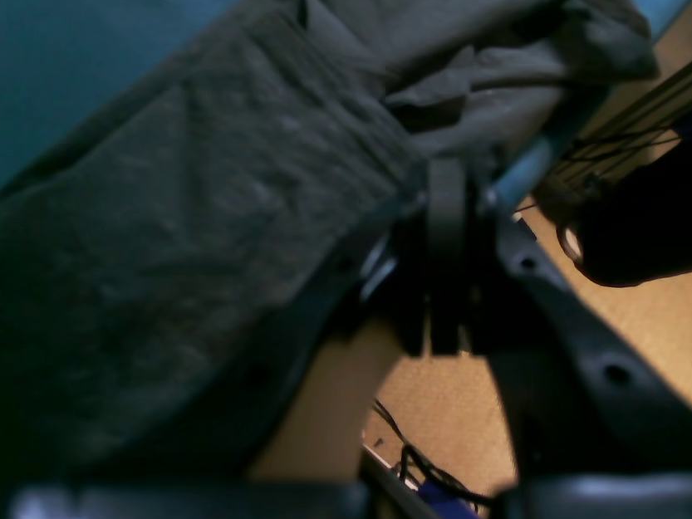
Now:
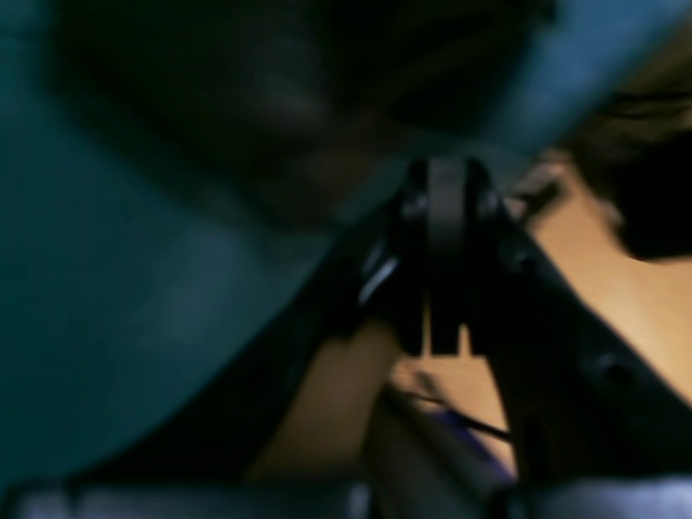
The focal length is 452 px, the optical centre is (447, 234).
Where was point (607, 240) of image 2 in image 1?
[580, 271]
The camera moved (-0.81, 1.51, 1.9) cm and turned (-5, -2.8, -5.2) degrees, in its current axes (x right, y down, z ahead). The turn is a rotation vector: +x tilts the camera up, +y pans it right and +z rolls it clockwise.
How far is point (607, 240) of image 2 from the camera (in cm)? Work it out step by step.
In image 1: (580, 271)
Lens distortion: small
With the camera's turn undone = (580, 271) rotated by (5, 2.8, 5.2) degrees = (602, 245)
Disparity in x = 602 − 607 = -5 px, too small to triangulate
Depth ≈ 113.1 cm
